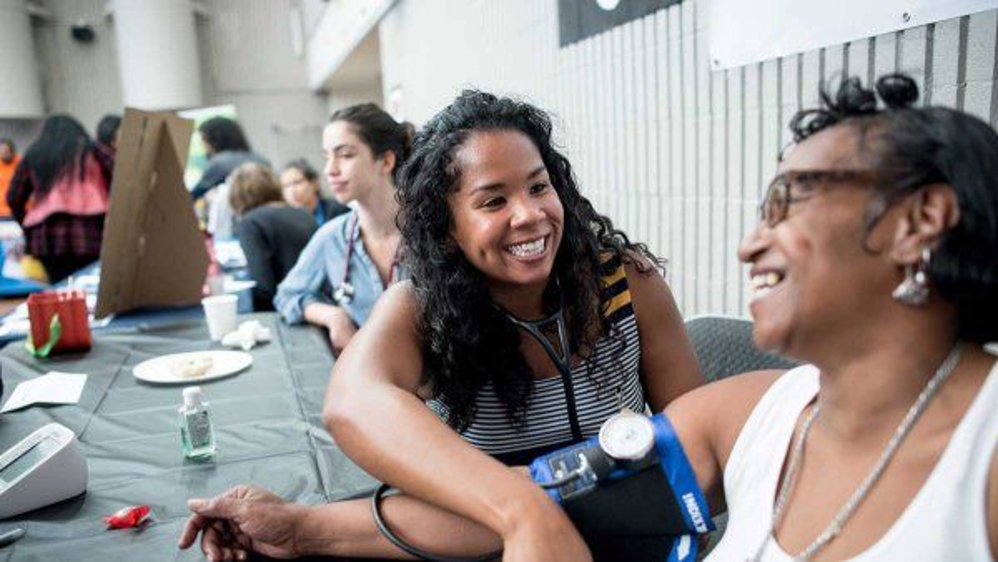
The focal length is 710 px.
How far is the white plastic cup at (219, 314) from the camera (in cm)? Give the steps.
Endpoints: (220, 294), (219, 341)
True span ≈ 15.4 cm
Apparent span = √((220 - 219)² + (341 - 294)²) = 47 px
Depth = focal length · true span / apparent span = 710 · 15.4 / 47 = 232.6 cm
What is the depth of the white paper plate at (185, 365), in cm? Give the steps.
Endpoints: (132, 373), (253, 361)
True span ≈ 34.5 cm
Apparent span = √((253 - 132)² + (373 - 361)²) = 122 px
Depth = focal length · true span / apparent span = 710 · 34.5 / 122 = 200.8 cm
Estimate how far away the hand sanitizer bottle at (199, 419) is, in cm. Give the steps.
Endpoints: (190, 386), (200, 461)
True span ≈ 15.2 cm
Apparent span = √((200 - 190)² + (461 - 386)²) = 76 px
Depth = focal length · true span / apparent span = 710 · 15.2 / 76 = 142.0 cm
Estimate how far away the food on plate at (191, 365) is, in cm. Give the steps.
Endpoints: (170, 367), (213, 363)
True span ≈ 12.3 cm
Apparent span = √((213 - 170)² + (367 - 363)²) = 43 px
Depth = focal length · true span / apparent span = 710 · 12.3 / 43 = 203.1 cm
